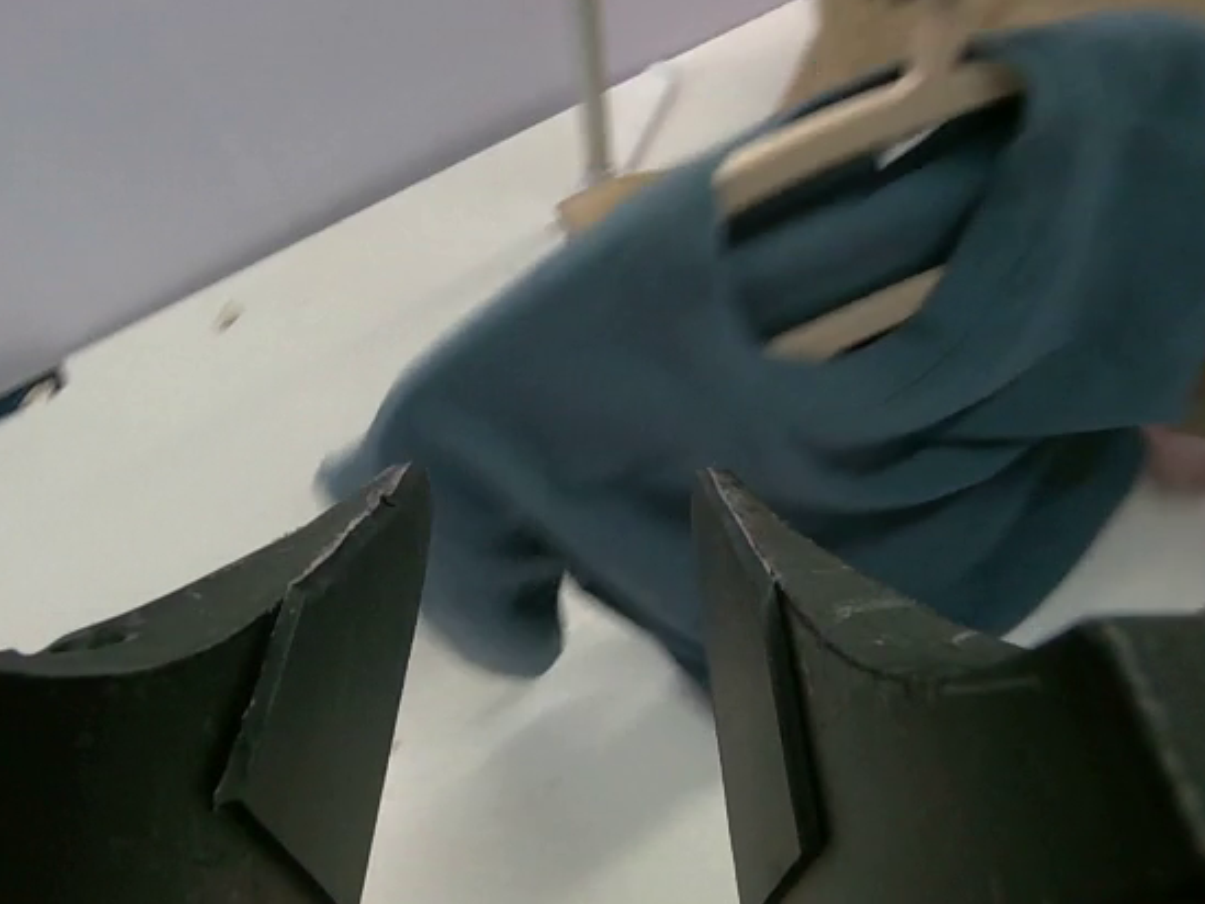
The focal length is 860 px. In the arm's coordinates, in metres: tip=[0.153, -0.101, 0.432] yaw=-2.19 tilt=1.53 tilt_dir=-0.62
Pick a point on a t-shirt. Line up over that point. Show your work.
T-shirt: at (958, 358)
Where the gripper would land: (680, 868)
Error right in the picture ~ 0.125 m
Error up in the picture ~ 0.127 m
Picture right, in the arm's axes = (cos(yaw), sin(yaw)) = (cos(-2.19), sin(-2.19)) = (-0.580, -0.814)
Picture up, in the arm's axes = (-sin(yaw), cos(yaw)) = (0.814, -0.580)
Move = error right * picture right + error up * picture up = 0.125 * (-0.580, -0.814) + 0.127 * (0.814, -0.580) = (0.031, -0.175) m
Target = tip + move = (0.153, -0.101) + (0.031, -0.175) = (0.184, -0.276) m
Length of the move = sqrt(0.031**2 + (-0.175)**2) = 0.178 m
Lined up before moving (within 0.02 m)? 0.178 >= 0.02, so no
